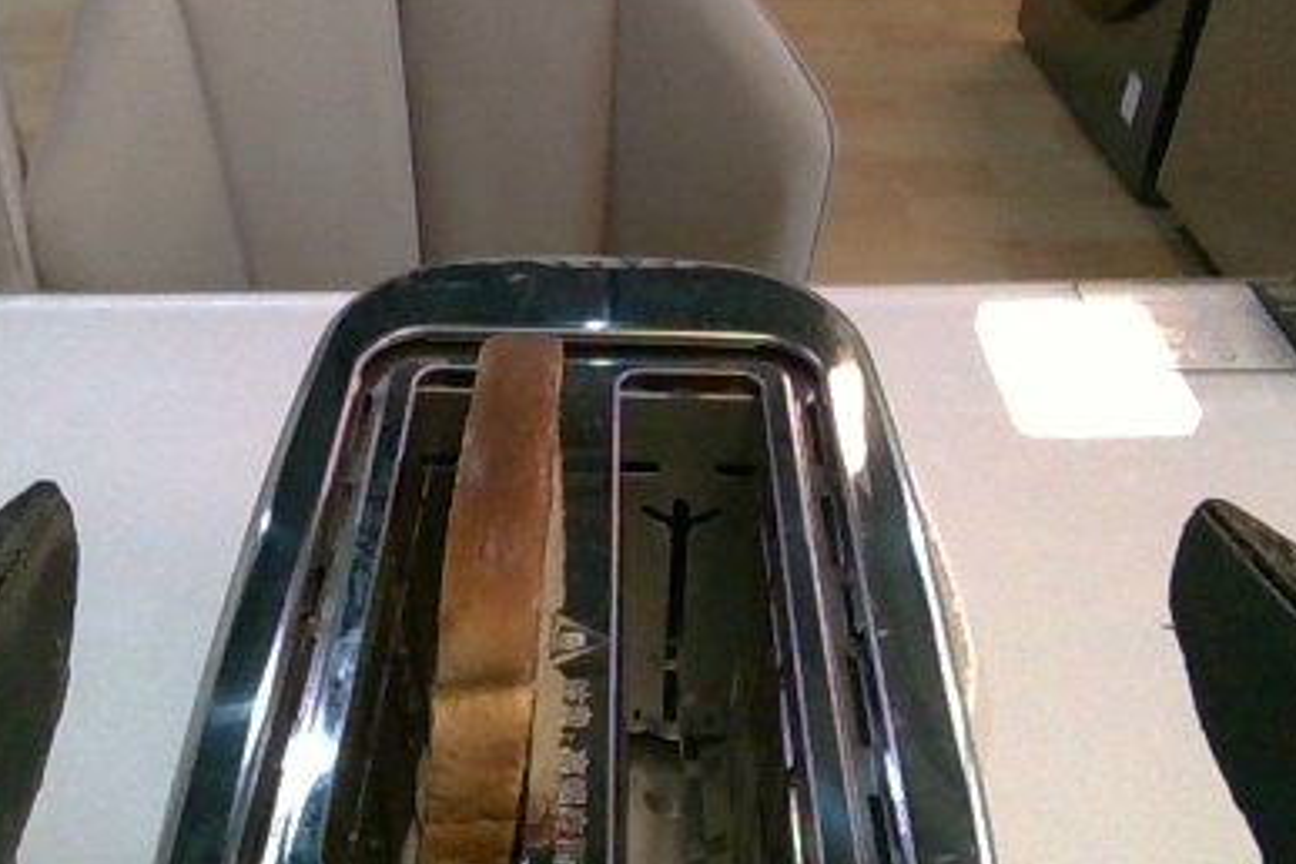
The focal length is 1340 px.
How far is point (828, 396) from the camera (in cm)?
33.9
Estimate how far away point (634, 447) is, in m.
0.359
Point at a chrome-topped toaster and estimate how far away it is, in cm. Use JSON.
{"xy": [915, 765], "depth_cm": 24.9}
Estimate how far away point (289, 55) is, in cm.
85.4
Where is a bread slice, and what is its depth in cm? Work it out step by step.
Position in the image: (497, 594)
Endpoints: (441, 601), (547, 614)
Apparent size = √((547 - 441)² + (614 - 601)²) = 107 px
Physical size ≈ 2.0 cm
Distance from the camera = focal length × physical size / apparent size = 1340 × 2.0 / 107 = 25.0 cm
